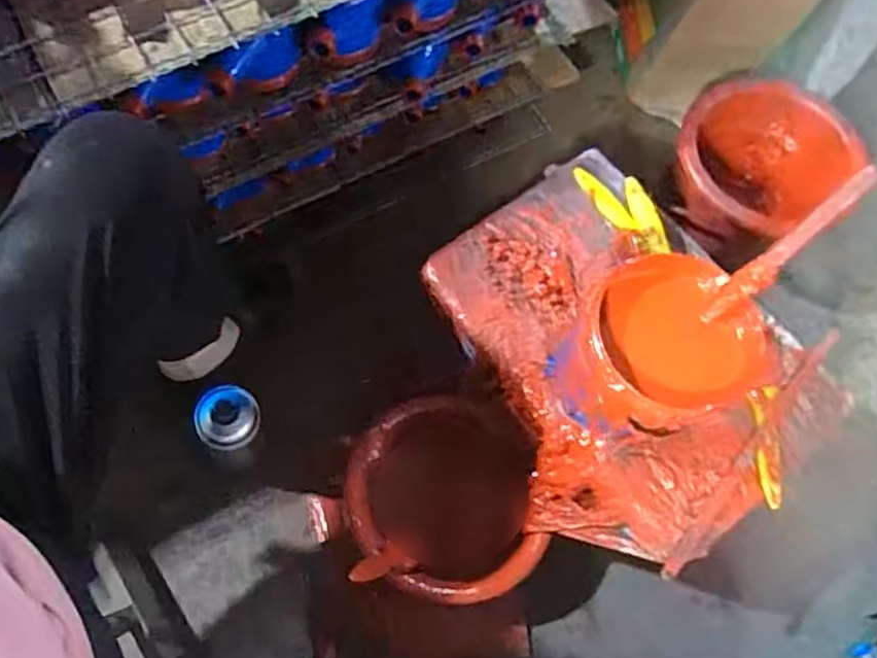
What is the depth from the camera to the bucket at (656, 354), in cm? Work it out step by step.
Edges: (558, 366), (780, 366)
Actual span across the line of sight ≈ 20.4 cm
Span in the image = 780 − 558 = 222 px
Focal length ≈ 690 px
Depth = focal length × actual span / span in the image = 690 × 20.4 / 222 = 63.4 cm
